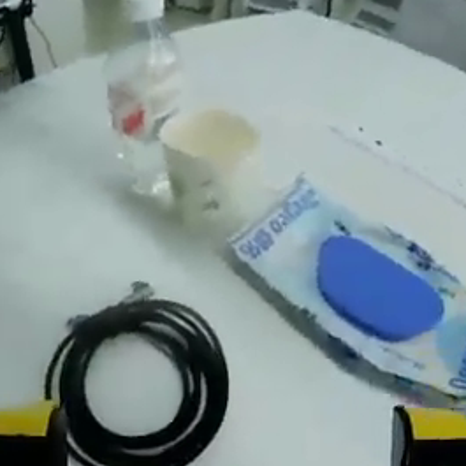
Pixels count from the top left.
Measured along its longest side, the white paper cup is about 3.8 inches.
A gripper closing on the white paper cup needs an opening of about 2.5 inches.
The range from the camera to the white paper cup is 10.6 inches.
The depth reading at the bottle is 9.7 inches.
